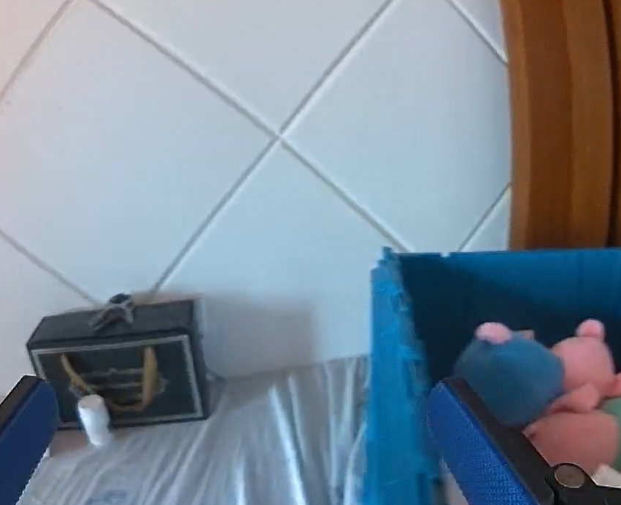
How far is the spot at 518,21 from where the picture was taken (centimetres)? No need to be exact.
The spot at 518,21 sits about 64 cm away.
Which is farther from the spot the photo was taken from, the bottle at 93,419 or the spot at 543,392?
The bottle at 93,419, by depth.
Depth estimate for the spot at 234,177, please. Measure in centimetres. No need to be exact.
Close to 72 cm.
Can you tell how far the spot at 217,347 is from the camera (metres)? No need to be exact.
Roughly 0.80 m.
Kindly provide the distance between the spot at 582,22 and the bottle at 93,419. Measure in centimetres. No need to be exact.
Close to 107 cm.
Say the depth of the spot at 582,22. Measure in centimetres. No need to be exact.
The depth is 63 cm.
